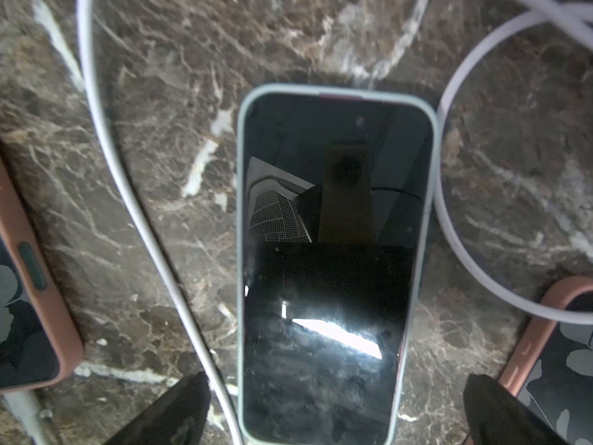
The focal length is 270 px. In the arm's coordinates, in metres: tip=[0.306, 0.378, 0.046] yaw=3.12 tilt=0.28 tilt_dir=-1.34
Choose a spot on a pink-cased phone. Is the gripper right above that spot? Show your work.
Pink-cased phone: pixel (569, 288)
Spot straight below the gripper: (338, 344)
Gap right in the picture ≈ 0.093 m
Gap up in the picture ≈ 0.027 m
Picture right, in the arm's axes = (cos(yaw), sin(yaw)) = (cos(3.12), sin(3.12)) = (-1.000, 0.022)
Picture up, in the arm's axes = (-sin(yaw), cos(yaw)) = (-0.022, -1.000)
Move = gap right · picture right + gap up · picture up = 0.093 · (-1.000, 0.022) + 0.027 · (-0.022, -1.000) = (-0.094, -0.025) m
New position = tip + move = (0.306, 0.378) + (-0.094, -0.025) = (0.212, 0.353) m
Length of the move = √((-0.094)² + (-0.025)²) = 0.097 m
Lined up (within 0.02 m)? 0.097 ≥ 0.02, so no
